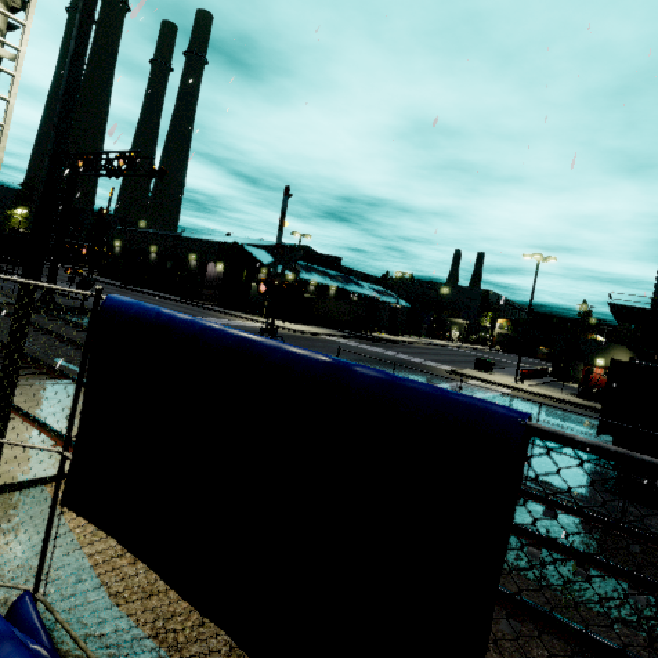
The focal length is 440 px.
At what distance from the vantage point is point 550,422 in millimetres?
21035

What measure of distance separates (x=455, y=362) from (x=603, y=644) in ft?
134

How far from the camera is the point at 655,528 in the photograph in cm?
960

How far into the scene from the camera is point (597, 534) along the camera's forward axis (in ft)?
27.6

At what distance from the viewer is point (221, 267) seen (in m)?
57.7

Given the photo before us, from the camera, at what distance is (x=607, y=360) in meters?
43.6

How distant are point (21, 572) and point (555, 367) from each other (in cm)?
5004

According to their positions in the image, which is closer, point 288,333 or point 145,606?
point 145,606

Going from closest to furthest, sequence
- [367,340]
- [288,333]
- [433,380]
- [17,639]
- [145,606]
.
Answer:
[17,639]
[145,606]
[433,380]
[288,333]
[367,340]

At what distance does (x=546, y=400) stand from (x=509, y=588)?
25938 mm

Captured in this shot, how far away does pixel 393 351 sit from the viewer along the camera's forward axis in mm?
43325

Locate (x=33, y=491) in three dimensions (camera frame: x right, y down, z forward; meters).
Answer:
(-4.24, 2.33, 7.00)

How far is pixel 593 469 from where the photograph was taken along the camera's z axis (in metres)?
14.8

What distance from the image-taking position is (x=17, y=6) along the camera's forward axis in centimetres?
851

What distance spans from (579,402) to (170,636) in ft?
99.0

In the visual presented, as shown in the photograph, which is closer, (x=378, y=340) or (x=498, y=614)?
(x=498, y=614)

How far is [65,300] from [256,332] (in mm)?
13052

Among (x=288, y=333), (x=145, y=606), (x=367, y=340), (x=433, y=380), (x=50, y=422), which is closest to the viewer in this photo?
(x=145, y=606)

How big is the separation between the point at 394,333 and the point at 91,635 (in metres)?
63.7

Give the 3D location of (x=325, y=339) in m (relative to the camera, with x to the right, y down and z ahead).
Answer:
(-0.13, 0.87, 42.51)

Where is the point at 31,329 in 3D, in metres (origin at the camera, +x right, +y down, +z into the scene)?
(-12.09, -0.06, 19.32)

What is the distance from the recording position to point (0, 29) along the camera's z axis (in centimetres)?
830

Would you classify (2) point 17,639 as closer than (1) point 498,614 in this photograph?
Yes
